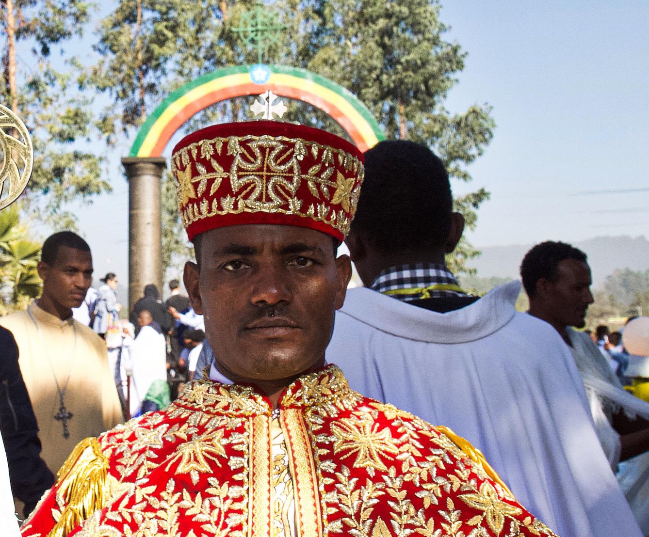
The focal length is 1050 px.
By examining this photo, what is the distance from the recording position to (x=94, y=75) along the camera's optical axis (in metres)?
31.7

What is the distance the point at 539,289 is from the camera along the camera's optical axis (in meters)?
5.31

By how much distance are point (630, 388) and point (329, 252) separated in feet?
16.6

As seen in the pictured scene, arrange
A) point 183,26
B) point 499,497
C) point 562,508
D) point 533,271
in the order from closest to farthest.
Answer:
point 499,497
point 562,508
point 533,271
point 183,26

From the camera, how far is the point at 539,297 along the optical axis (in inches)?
211

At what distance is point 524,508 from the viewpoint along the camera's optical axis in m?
2.50

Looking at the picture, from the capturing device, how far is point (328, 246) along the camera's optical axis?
218 cm

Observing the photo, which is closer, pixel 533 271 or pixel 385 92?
pixel 533 271

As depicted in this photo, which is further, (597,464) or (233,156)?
(597,464)

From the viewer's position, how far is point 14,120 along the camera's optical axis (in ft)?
6.90

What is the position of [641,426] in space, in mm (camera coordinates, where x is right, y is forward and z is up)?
(1445, 4914, -714)

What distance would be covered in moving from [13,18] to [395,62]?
11673 millimetres

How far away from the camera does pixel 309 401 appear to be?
2146 mm

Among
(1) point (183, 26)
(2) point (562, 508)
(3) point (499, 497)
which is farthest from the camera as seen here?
(1) point (183, 26)

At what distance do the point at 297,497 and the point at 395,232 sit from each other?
1153 millimetres

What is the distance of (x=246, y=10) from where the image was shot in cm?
2868

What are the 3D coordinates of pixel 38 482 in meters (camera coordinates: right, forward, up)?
(-1.33, 4.95, -0.99)

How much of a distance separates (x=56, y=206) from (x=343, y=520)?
27394 millimetres

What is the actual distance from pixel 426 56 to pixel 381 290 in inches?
1181

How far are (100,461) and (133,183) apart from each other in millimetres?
15538

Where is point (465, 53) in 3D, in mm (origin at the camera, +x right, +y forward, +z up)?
(4461, 32892, 6780)

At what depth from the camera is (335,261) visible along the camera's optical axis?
2224mm
